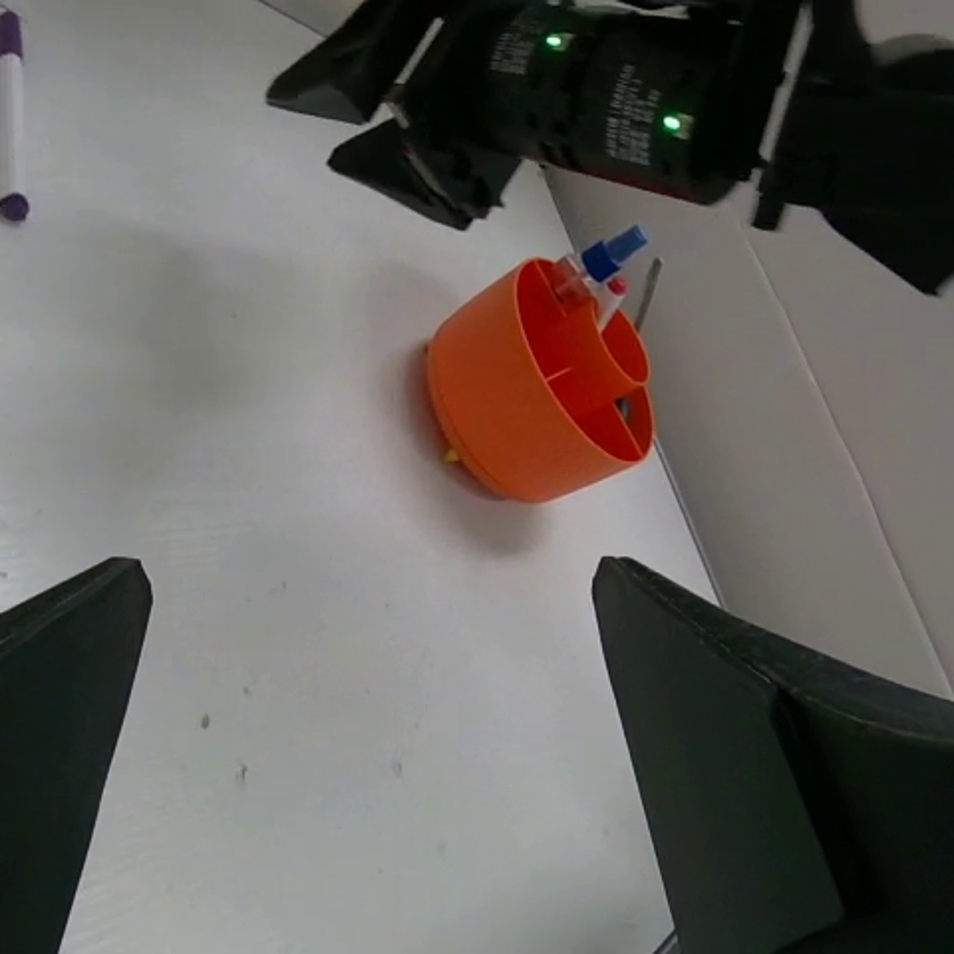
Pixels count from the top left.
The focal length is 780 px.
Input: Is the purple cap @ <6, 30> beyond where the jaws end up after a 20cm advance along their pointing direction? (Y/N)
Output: Y.
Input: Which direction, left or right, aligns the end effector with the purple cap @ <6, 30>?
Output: Left, that's it.
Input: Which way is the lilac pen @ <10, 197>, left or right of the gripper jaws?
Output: Pretty sure it's left.
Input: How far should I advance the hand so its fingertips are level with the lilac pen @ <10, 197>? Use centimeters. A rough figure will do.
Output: 24cm or so.
